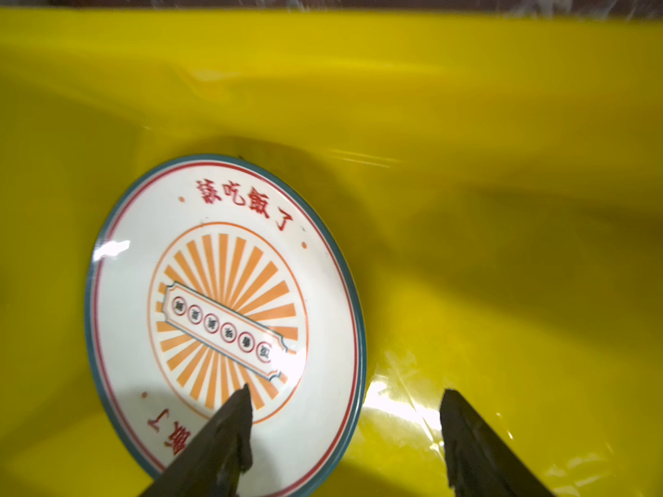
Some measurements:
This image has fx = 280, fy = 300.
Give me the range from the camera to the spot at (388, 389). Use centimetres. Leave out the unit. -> 16.5
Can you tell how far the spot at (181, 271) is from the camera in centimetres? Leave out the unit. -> 19.2
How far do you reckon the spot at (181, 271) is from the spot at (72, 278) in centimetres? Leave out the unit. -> 7.1
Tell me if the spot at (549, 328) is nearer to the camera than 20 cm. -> Yes.
